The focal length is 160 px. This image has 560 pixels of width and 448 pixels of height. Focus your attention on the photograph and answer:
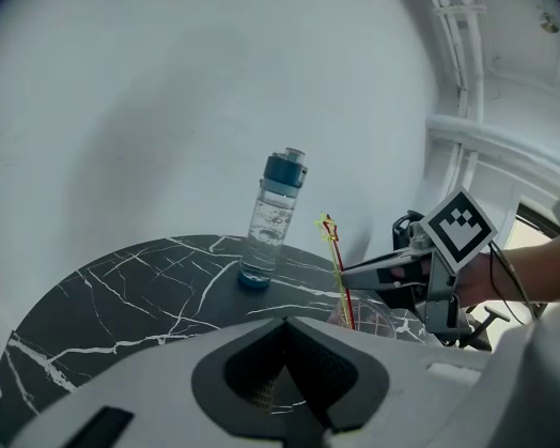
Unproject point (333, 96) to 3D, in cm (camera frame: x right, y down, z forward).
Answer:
(23.3, -56.9, 59.8)

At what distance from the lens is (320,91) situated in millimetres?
559

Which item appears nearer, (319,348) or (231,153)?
(319,348)

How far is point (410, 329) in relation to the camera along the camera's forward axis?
0.28m

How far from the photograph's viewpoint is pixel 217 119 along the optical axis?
434 mm

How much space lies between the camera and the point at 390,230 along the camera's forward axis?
142.9cm

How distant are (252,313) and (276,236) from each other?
5.36 inches

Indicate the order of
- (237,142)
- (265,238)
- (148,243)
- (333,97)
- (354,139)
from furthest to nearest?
(354,139)
(333,97)
(237,142)
(148,243)
(265,238)

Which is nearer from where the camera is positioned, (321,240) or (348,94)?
(348,94)

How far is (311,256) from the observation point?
1.762ft

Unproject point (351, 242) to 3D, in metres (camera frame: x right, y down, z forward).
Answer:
(0.522, 0.130, 1.117)

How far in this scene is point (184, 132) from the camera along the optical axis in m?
0.40

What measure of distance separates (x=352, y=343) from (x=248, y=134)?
583mm

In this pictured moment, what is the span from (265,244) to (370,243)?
131.4 centimetres

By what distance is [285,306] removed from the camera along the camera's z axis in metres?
0.28

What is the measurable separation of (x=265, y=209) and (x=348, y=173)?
0.74m

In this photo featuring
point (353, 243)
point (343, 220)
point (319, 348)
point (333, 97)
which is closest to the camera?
point (319, 348)

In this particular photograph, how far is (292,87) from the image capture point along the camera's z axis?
50.2 centimetres

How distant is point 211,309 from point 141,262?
0.18m

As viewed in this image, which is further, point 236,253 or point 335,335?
point 236,253

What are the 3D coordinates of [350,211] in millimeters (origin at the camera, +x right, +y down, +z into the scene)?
(438, -84, 963)

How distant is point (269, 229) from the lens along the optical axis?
270 mm

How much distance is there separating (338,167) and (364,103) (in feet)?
1.31
